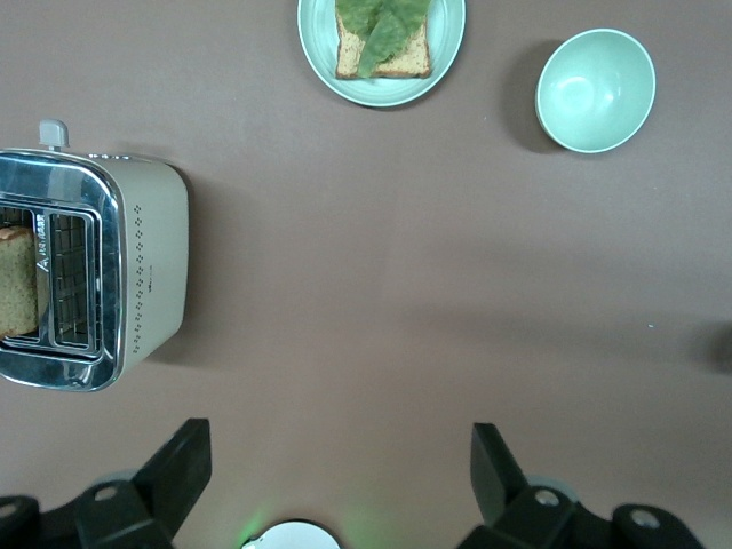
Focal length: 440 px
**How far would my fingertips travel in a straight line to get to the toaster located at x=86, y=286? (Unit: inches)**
It measures 16.1 in.

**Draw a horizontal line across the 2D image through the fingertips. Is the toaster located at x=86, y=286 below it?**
No.

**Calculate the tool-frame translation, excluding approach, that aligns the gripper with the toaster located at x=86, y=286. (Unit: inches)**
It's 11.1 in to the left and 1.2 in up in the gripper's frame.

